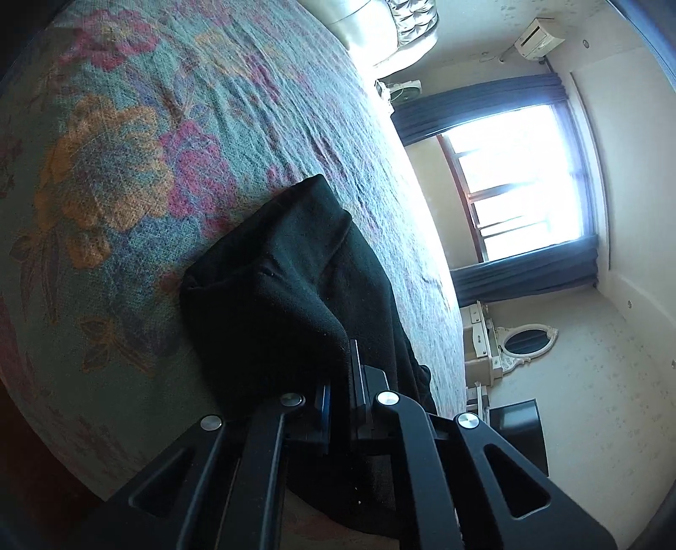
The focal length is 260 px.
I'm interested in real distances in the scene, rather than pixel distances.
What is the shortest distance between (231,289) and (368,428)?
7.0 centimetres

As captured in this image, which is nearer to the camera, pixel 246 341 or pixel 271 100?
pixel 246 341

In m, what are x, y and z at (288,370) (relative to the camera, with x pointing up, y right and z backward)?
(-0.035, -0.020, -0.100)

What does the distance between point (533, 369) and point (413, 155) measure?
9.998 feet

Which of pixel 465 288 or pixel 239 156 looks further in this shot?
pixel 465 288

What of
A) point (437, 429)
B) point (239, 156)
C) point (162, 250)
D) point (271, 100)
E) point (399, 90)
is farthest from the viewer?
point (399, 90)

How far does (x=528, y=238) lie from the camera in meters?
2.98

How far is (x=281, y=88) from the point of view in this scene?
0.22 m

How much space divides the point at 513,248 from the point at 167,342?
4050 mm

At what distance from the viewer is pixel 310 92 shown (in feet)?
0.96

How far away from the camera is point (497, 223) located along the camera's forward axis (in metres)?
3.08

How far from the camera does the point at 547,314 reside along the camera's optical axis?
2.79 meters

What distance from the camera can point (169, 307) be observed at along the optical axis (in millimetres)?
94

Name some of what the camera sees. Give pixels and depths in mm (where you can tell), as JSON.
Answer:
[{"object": "dark screen", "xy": [516, 436], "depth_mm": 1568}, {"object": "oval mirror", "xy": [516, 343]}, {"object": "floral bedspread", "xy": [127, 160]}, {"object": "black pants", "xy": [292, 279]}]

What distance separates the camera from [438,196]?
3098mm

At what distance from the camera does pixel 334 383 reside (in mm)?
98

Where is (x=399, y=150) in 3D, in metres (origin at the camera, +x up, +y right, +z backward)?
(0.571, 0.261, -0.997)

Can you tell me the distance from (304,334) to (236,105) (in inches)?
6.91
